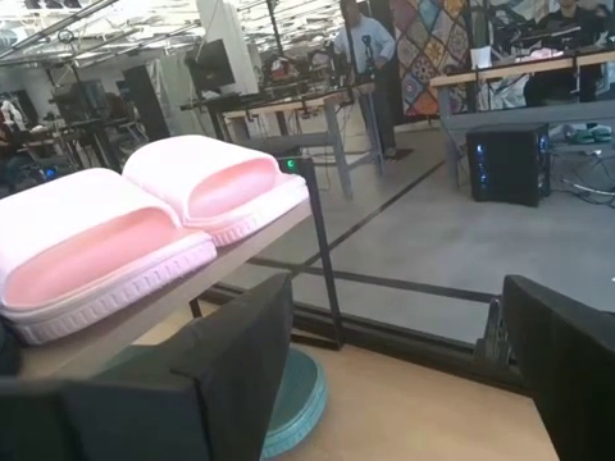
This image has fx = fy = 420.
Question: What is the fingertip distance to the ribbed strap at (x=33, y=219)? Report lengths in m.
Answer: 0.228

